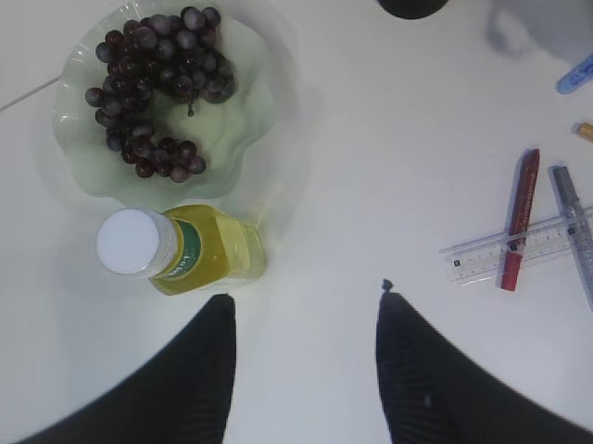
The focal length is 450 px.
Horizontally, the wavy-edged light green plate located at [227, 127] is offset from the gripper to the left.
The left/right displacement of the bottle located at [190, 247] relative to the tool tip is 72mm to the left.
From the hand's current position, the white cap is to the left.
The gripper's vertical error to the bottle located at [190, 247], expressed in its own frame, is 57mm down.
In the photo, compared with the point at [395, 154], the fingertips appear lower.
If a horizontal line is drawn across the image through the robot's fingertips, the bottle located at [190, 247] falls above it.
